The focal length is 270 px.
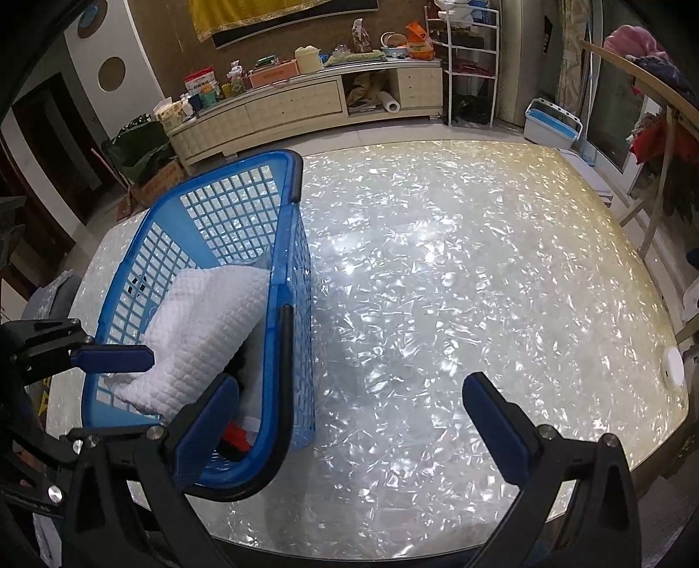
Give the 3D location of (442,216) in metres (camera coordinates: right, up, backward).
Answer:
(0.118, 0.103, -0.322)

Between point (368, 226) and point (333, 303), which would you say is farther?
point (368, 226)

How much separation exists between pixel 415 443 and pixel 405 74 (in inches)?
65.03

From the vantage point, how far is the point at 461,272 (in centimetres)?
27.4

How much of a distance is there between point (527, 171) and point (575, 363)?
338 millimetres

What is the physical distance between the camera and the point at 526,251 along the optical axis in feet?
0.902

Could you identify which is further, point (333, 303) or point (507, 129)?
point (507, 129)

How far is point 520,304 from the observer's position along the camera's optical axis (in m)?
0.243

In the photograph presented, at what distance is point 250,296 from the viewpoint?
0.163 metres

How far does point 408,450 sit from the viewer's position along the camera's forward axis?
0.194 meters

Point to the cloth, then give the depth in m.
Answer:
(205, 332), 0.138 m

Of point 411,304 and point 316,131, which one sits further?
point 316,131

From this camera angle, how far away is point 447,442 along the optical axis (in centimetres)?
19.1

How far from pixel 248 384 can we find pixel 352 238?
0.216 meters

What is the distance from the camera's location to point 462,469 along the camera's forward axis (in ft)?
0.578

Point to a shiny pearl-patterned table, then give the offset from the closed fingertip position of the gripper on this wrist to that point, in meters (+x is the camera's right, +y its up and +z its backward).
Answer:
(436, 271), offset (0.091, 0.064, -0.151)

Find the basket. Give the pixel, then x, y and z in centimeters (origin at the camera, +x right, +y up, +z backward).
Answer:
(280, 271), at (-3.7, 1.3, -13.8)

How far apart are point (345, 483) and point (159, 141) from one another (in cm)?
168.3

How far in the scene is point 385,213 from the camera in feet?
1.116

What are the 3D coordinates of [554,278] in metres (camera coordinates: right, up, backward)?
(0.240, 0.022, -0.250)
